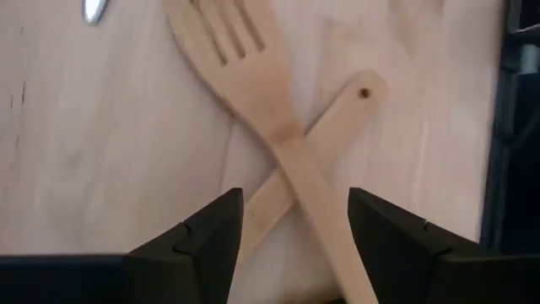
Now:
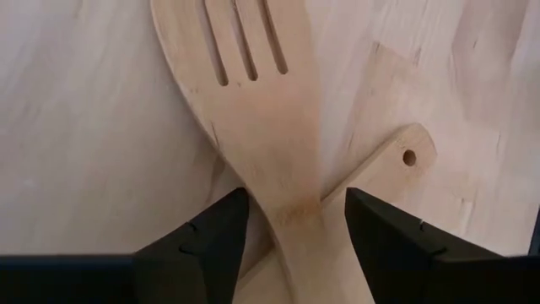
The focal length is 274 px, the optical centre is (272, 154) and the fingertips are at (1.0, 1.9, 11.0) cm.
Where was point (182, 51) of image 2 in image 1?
[192, 44]
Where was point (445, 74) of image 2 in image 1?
[385, 30]
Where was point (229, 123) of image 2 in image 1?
[231, 86]
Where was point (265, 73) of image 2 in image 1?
[251, 54]
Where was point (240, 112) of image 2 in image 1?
[239, 81]
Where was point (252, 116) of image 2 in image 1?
[247, 83]
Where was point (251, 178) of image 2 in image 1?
[252, 115]
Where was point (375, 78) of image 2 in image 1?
[331, 43]
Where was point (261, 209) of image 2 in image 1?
[261, 137]
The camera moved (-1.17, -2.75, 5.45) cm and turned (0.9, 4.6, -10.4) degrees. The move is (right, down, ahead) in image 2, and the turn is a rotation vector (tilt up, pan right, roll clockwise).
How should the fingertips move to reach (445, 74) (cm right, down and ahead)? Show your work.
Same point in image 1: (385, 30)
Lens distortion: small
With the camera's turn undone = (385, 30) rotated by (-0.9, -4.6, 10.4) degrees = (379, 59)
Parallax in x = 379 - 445 = -66 px
Pixels from centre = 379 - 272 = 107 px
Depth = (focal length * move right - pixels from centre * move ahead) / parallax = (274 * (-1.17) - 107 * 5.45) / (-66) = (-320.58 - 583.15) / (-66) = -903.73 / (-66) = 13.7 cm
Right of the camera = (x - centre x) * depth / focal length = (445 - 272) * 13.7 / 274 = 8.7 cm
Down from the camera = (y - centre y) * depth / focal length = (74 - 154) * 13.7 / 274 = -4.0 cm
From the fingertips = (right, down, depth) - fingertips = (8.7, -4.0, 13.7) - (1.0, 1.9, 11.0) = (7.7, -5.9, 2.7) cm
Between the fingers? no
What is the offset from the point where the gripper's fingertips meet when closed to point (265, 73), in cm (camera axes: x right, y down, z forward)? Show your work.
Same point in image 1: (251, 54)
Lens distortion: small
With the camera's turn undone = (251, 54) rotated by (-0.9, -4.6, 10.4) degrees = (247, 54)
Parallax in y = 54 - 73 = -19 px
Pixels from centre = 54 - 154 = -100 px
Depth = (focal length * move down - pixels from centre * move ahead) / parallax = (274 * (-2.75) - (-100) * 5.45) / (-19) = (-753.5 - (-545)) / (-19) = -208.5 / (-19) = 11.0 cm
Right of the camera = (x - centre x) * depth / focal length = (265 - 272) * 11.0 / 274 = -0.3 cm
Down from the camera = (y - centre y) * depth / focal length = (73 - 154) * 11.0 / 274 = -3.3 cm
From the fingertips = (right, down, depth) - fingertips = (-0.3, -3.3, 11.0) - (1.0, 1.9, 11.0) = (-1.3, -5.2, 0.0) cm
Between the fingers? no
